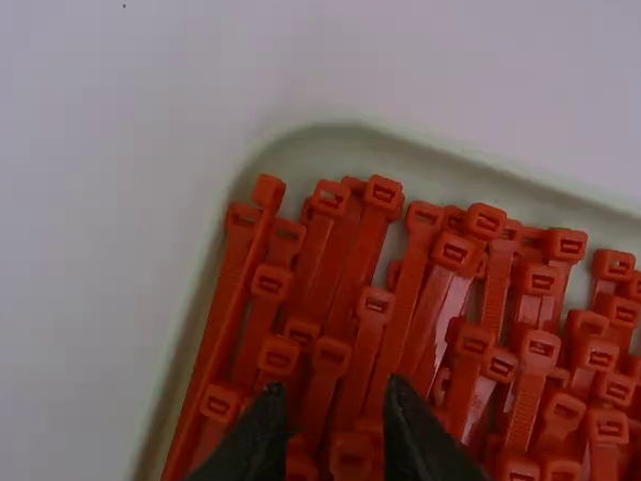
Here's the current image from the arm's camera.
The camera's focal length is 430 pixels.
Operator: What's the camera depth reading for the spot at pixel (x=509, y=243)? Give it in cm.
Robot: 11.3 cm
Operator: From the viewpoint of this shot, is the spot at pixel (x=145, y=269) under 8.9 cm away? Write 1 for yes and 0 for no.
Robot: 0
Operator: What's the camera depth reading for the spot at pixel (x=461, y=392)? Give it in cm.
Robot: 10.6 cm
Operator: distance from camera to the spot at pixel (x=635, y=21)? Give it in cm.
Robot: 12.8 cm
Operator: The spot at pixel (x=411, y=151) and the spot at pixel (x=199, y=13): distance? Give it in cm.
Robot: 7.4 cm
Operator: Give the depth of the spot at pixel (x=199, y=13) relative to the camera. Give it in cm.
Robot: 12.5 cm
